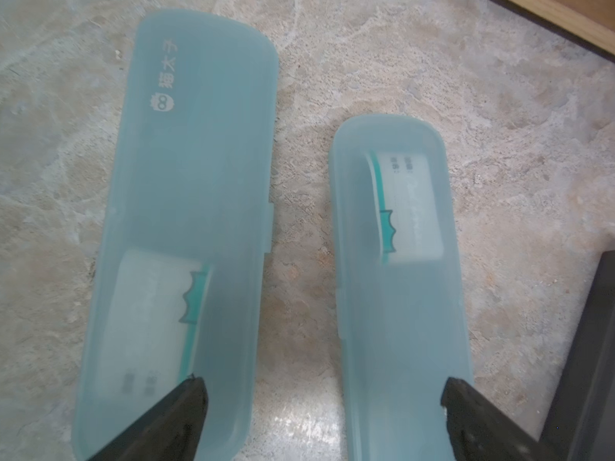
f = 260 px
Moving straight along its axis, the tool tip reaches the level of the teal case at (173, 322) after 2.7 centimetres.
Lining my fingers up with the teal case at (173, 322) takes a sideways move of 7.0 centimetres to the left.
